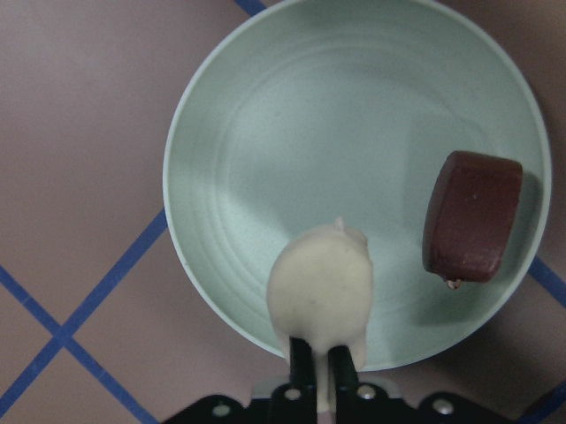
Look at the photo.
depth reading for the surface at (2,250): 271 mm
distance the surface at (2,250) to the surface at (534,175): 323 mm
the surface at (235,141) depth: 236 mm
